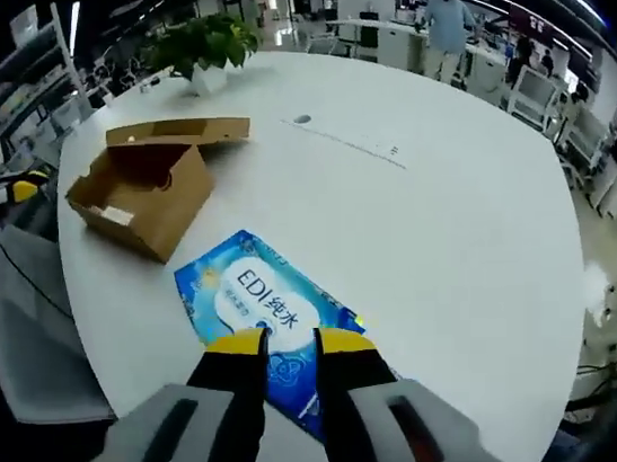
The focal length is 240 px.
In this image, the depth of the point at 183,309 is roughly 249 mm.
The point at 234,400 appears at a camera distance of 55 mm.
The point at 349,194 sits 340 mm from the camera.
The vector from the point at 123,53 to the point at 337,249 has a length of 5952 mm.
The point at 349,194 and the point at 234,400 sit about 314 mm from each other.
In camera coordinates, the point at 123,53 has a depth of 2760 mm.
